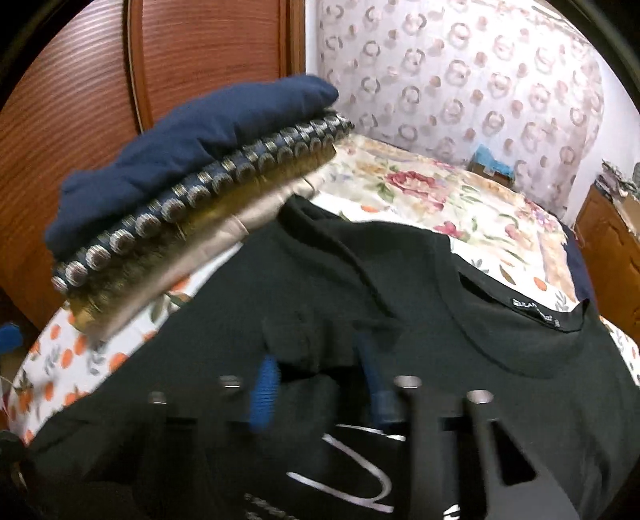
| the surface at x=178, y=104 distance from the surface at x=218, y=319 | 79.7 centimetres |
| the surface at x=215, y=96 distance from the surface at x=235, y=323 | 21.4 centimetres |
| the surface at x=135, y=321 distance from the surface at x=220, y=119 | 18.0 centimetres |
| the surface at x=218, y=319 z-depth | 14.5 centimetres |
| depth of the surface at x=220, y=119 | 17.8 centimetres |
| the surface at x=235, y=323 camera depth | 14.2 centimetres |
